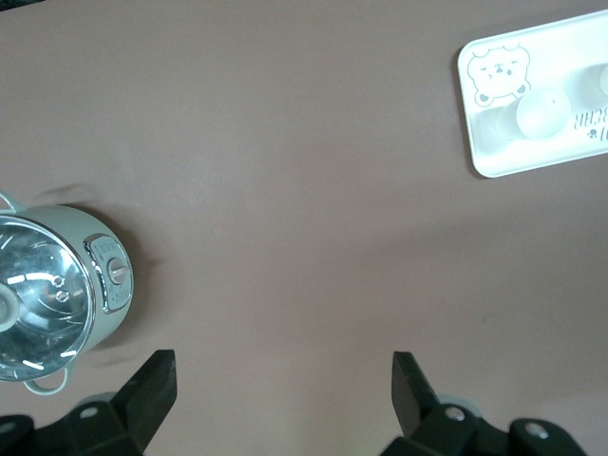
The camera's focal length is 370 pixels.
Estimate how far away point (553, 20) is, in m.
0.590
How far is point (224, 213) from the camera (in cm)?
63.0
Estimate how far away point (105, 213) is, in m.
0.629
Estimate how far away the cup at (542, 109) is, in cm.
57.7
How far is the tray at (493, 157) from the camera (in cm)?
59.9
